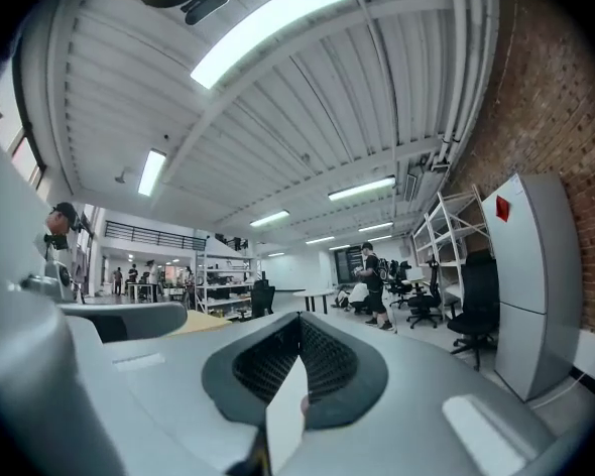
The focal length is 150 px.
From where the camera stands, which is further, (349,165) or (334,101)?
(349,165)

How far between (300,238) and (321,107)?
373.8 cm

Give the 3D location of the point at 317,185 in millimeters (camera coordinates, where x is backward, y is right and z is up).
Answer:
(-2443, 323, 885)

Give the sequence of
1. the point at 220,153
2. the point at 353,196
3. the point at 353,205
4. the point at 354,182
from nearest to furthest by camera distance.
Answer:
the point at 220,153 → the point at 354,182 → the point at 353,196 → the point at 353,205

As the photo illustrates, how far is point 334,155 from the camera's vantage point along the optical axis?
2.030 metres

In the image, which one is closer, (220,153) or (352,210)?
(220,153)

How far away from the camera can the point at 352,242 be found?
172.13 inches

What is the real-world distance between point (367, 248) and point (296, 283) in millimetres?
2892

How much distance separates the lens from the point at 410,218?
379.2cm

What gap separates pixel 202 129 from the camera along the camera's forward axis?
1196 mm

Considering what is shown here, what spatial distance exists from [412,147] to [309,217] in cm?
298.5

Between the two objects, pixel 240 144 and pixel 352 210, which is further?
pixel 352 210

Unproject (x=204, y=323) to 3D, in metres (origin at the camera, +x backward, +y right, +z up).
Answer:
(-1.199, -0.879, -0.792)

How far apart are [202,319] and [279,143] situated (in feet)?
7.248

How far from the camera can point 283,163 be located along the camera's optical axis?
84.42 inches

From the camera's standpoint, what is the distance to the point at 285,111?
4.352 feet

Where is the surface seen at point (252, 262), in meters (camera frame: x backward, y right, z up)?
(-4.161, -1.260, -0.690)

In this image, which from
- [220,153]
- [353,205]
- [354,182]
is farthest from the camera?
[353,205]

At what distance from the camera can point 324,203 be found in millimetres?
3454

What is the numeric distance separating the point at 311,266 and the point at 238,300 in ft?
7.475

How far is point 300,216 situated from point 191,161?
2.834 m

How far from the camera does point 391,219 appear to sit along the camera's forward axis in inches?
159.10

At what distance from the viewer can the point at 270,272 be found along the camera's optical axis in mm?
5319
